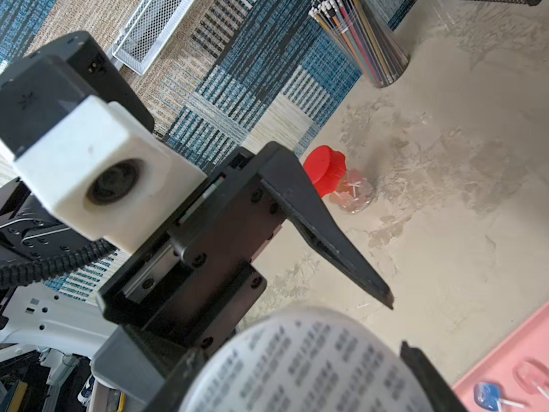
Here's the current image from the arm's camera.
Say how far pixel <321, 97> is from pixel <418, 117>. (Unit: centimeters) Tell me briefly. Best guess: 30.7 cm.
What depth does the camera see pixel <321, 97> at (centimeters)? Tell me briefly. Maybe 77.3 cm.
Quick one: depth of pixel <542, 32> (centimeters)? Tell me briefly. Close to 40.1 cm.
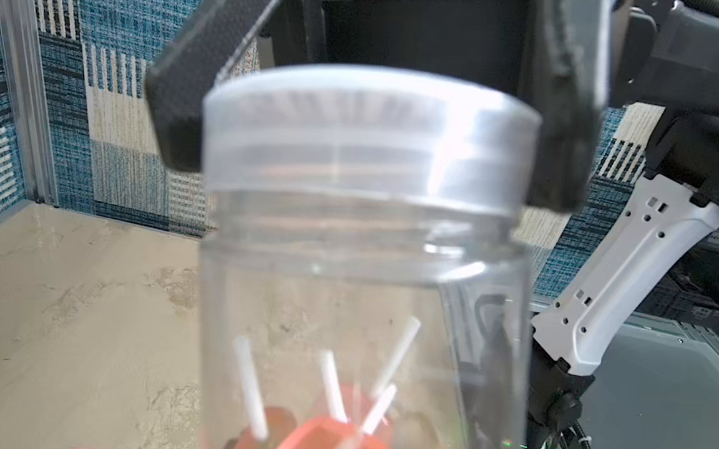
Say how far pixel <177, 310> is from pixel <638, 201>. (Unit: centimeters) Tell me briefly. Best guess: 54.5 cm.
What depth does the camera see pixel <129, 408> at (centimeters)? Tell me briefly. Maybe 43.8 cm.
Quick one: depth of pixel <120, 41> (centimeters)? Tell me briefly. Close to 62.1 cm.
